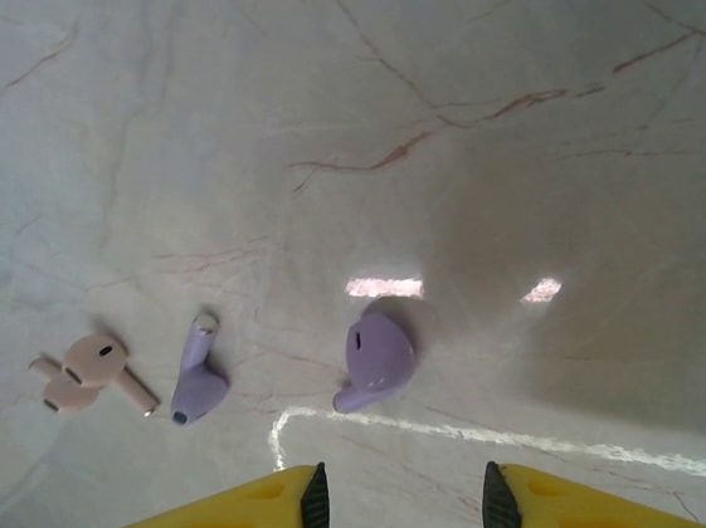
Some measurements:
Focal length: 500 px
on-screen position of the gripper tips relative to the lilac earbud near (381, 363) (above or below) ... below
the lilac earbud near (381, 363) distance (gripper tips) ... 2.5 centimeters
